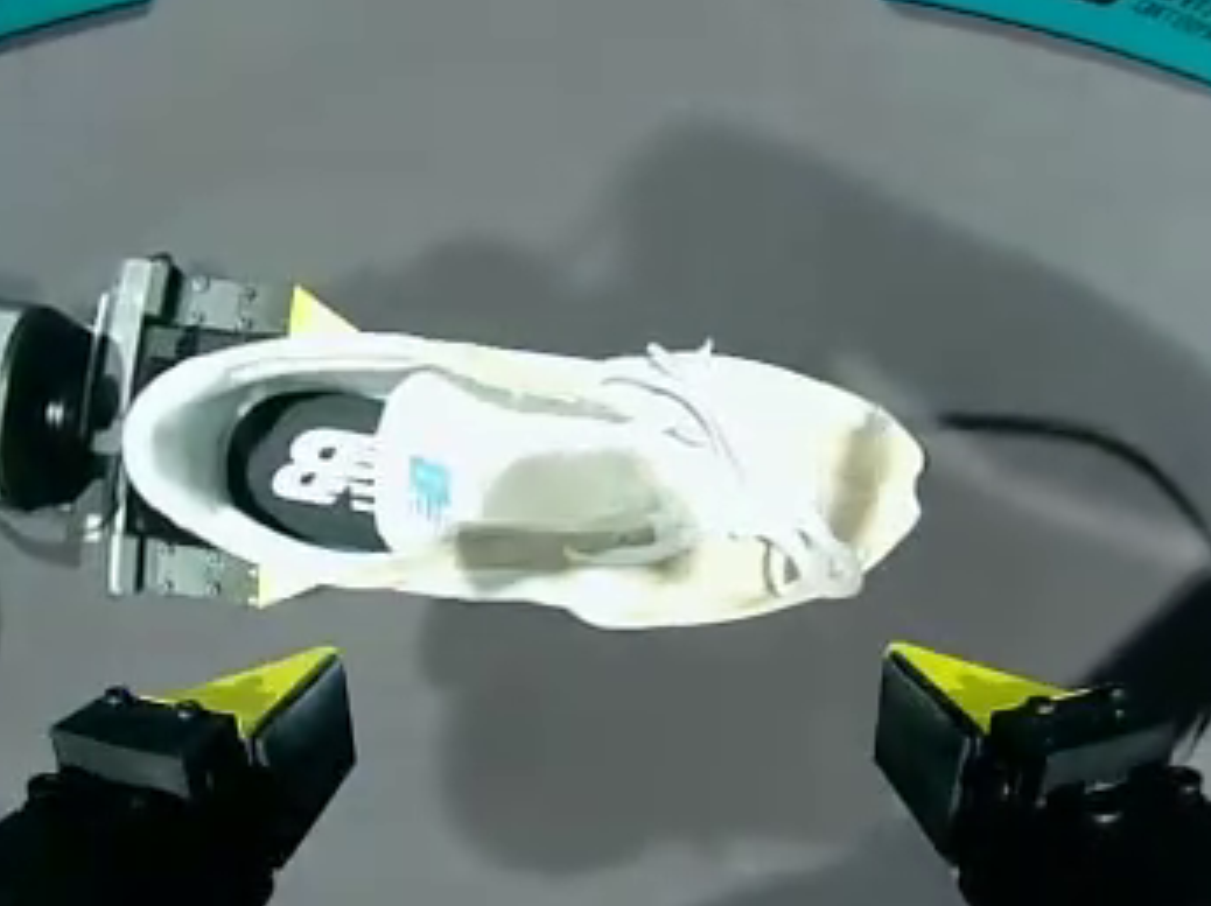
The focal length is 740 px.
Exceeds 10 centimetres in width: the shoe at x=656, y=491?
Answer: No.
